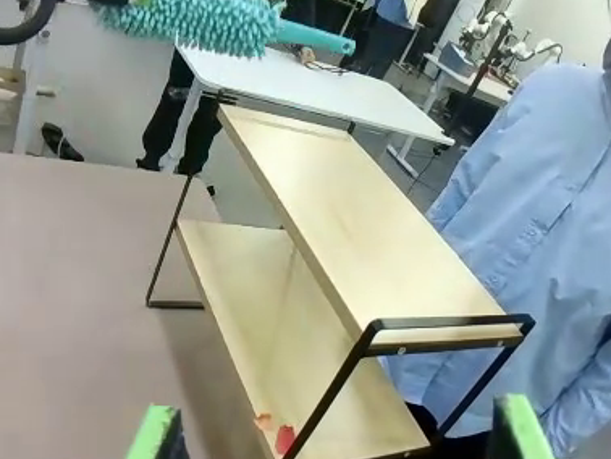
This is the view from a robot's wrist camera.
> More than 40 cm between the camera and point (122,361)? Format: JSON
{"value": true}
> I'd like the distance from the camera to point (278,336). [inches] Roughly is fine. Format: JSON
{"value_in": 26}
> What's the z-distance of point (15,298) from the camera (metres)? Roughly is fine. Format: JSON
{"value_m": 0.74}
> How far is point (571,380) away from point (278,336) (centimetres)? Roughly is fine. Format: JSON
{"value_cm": 40}
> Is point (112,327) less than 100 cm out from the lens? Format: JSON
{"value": true}
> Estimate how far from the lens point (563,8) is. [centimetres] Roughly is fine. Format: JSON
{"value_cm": 514}
